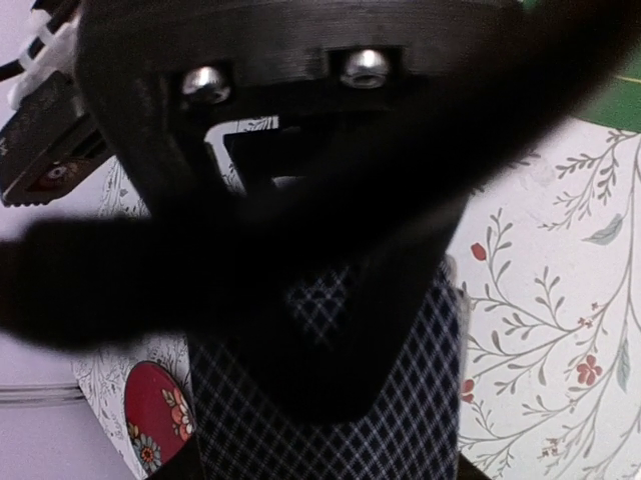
| pixel <502, 51> camera range | 37 millimeters |
| pixel <575, 426> depth from viewpoint | 131 millimeters |
| pixel <514, 437> camera depth | 150 millimeters |
| pixel <506, 355> distance from lens | 163 millimeters |
| line length pixel <324, 74> to pixel <607, 155> | 196 millimeters |
| closest between pixel <607, 155> and pixel <324, 74> | Pixel <324, 74> |
| pixel <280, 27> camera distance | 37 millimeters |
